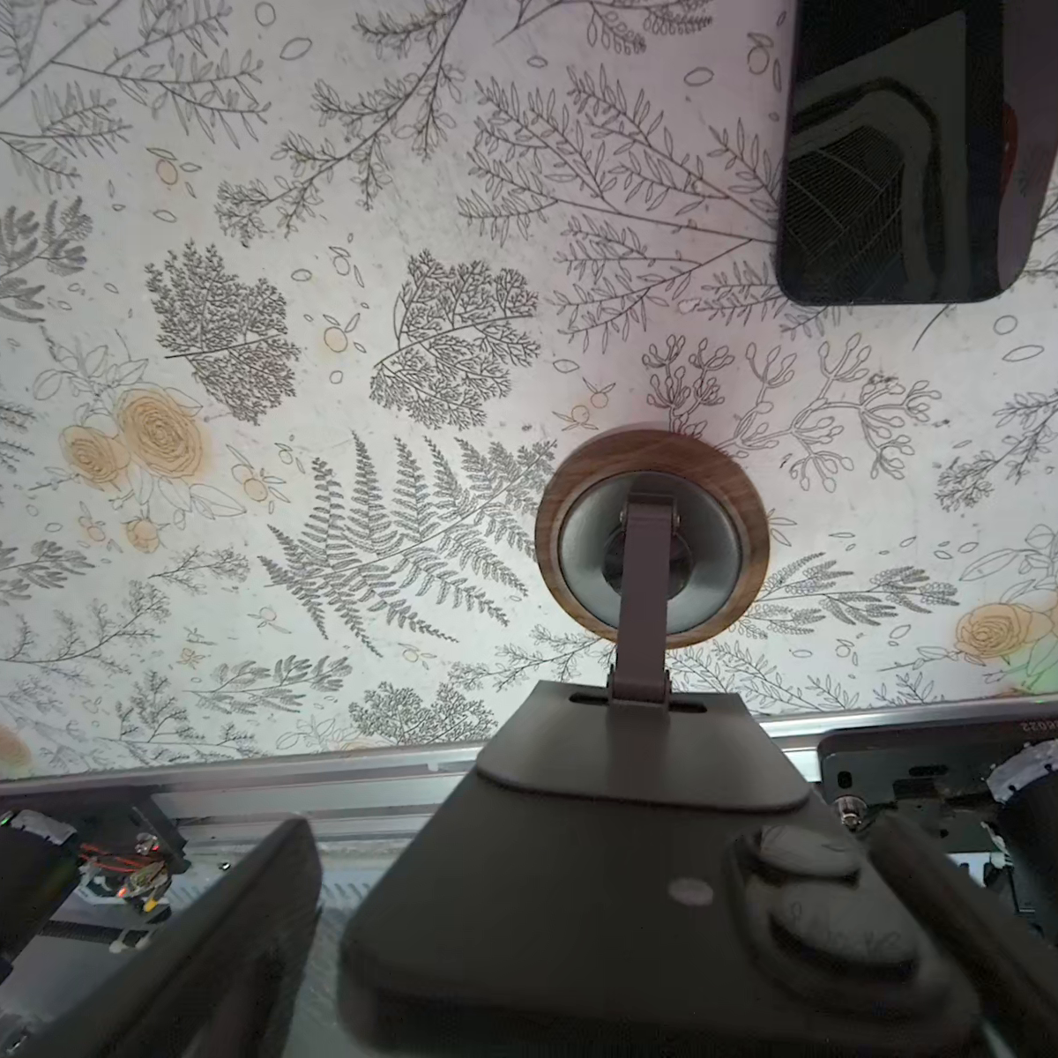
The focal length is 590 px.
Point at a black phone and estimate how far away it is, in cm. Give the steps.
Pixel: (930, 85)
Edge pixels: (785, 152), (1055, 152)
Size in the image = 1055 - 785 = 270 px
Actual size: about 7.1 cm
Distance from the camera = focal length * actual size / size in the image = 590 * 7.1 / 270 = 15.5 cm
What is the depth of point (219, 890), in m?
0.077
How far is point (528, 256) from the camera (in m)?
0.200
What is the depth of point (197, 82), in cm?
19.0
